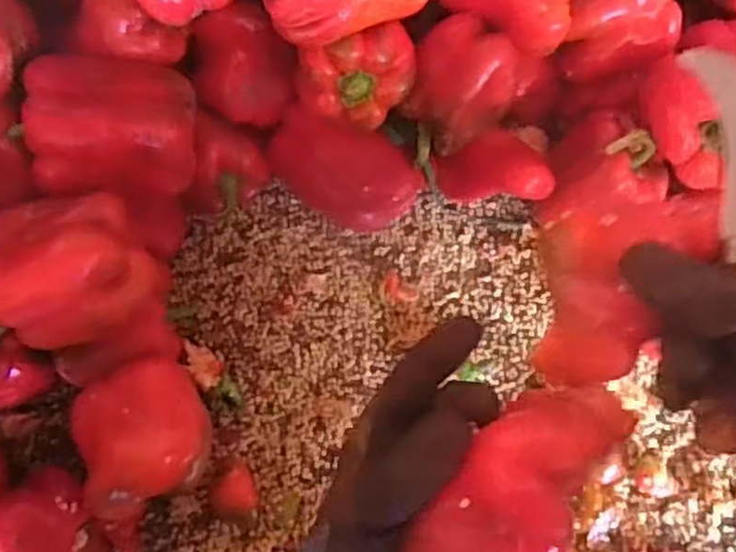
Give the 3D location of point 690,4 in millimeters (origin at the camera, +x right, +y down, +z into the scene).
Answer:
(298, -253, 681)

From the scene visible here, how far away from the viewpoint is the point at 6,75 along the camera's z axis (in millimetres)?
490

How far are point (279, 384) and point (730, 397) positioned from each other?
1.168 feet

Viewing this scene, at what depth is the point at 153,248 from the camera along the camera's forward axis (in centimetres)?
56.4

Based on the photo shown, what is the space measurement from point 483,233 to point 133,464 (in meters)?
0.345

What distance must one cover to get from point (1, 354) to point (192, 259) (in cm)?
16.9

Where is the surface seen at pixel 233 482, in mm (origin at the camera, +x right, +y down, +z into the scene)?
(-105, 159, 561)

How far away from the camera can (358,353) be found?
0.599 m

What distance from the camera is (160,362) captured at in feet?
1.694

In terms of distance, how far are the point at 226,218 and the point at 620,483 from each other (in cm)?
38.1

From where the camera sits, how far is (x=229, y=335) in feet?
1.959

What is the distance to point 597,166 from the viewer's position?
57.9cm

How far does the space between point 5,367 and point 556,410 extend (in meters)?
0.379

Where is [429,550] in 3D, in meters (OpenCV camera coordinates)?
(0.026, 0.121, 0.326)

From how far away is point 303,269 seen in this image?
24.15 inches

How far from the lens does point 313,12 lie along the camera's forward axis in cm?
44.7

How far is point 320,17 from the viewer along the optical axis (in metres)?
0.452

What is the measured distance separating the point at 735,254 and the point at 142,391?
0.376 meters
